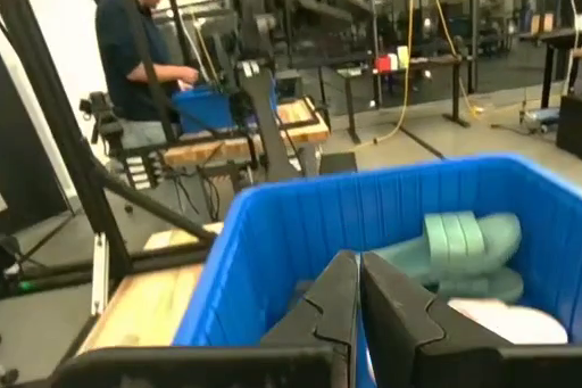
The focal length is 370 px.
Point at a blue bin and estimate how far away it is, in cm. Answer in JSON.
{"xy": [200, 102], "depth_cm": 190.7}
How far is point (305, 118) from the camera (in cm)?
195.1
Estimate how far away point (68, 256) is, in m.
2.664
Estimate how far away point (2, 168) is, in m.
3.001
